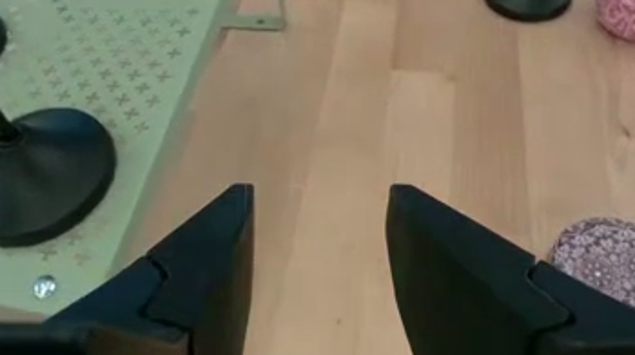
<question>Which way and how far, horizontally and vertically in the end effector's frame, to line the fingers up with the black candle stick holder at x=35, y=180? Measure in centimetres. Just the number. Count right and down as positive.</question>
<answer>(-10.3, 5.3)</answer>
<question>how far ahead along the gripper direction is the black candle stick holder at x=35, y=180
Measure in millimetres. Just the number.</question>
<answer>115</answer>
